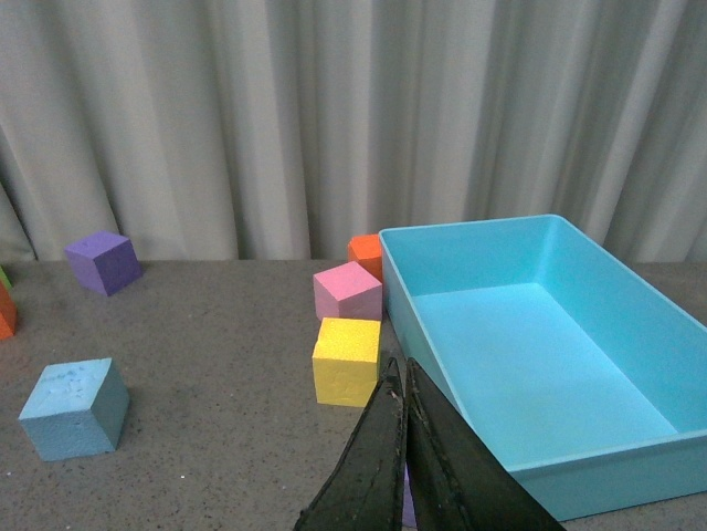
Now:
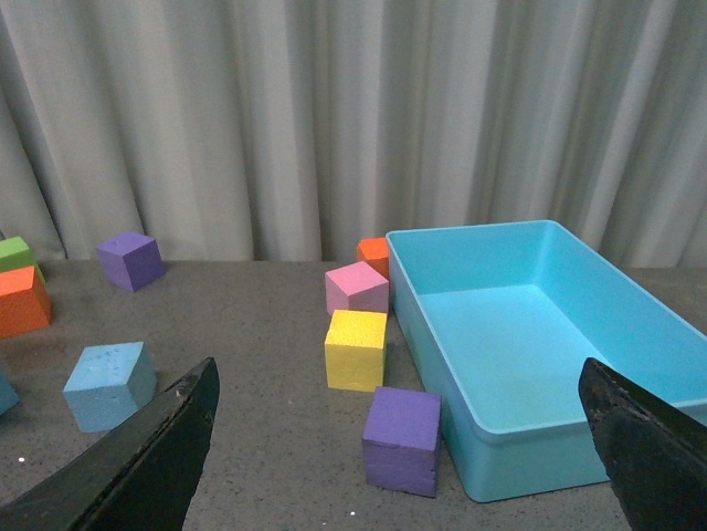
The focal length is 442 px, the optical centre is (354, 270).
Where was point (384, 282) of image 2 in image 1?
[377, 285]
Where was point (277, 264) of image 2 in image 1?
[263, 264]
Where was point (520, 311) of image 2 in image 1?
[523, 312]
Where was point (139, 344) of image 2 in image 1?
[107, 361]
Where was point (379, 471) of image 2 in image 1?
hidden
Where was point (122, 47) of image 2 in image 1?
[84, 27]
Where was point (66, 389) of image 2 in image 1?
[22, 417]
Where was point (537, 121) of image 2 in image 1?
[539, 107]
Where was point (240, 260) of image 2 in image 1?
[223, 259]
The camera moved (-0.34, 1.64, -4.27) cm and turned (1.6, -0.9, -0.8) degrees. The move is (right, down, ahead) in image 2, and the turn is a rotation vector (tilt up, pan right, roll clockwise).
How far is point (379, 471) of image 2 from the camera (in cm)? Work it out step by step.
In image 1: hidden, so can't triangulate
Depth ≈ 36.1 cm
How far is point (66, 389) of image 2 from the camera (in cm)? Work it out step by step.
In image 1: (22, 417)
Lens distortion: small
With the camera's turn undone = (22, 417) rotated by (-1.6, 0.9, 0.8) degrees = (28, 424)
Disparity in x = 28 − 66 = -38 px
Pixels from centre = 28 − 354 = -326 px
Depth = (focal length × move right − pixels from centre × move ahead) / disparity = (442 × (-0.34) − (-326) × (-4.27)) / (-38) = (-150.28 − 1392.02) / (-38) = -1542.3 / (-38) = 40.6 cm
